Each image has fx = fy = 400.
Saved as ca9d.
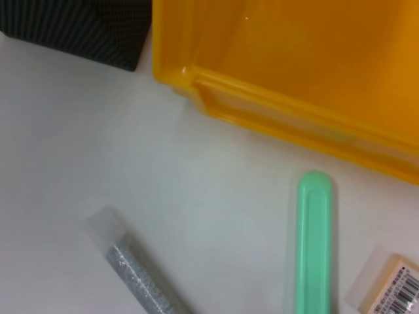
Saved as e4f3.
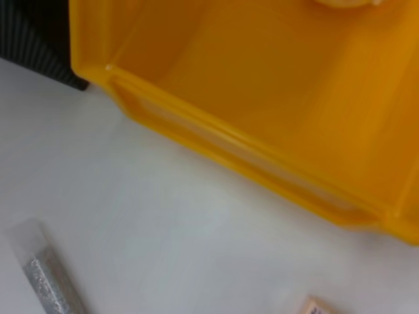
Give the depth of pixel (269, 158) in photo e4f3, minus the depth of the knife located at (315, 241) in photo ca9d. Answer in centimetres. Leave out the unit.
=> -4.2
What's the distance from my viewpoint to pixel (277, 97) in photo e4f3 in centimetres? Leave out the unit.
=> 21.1
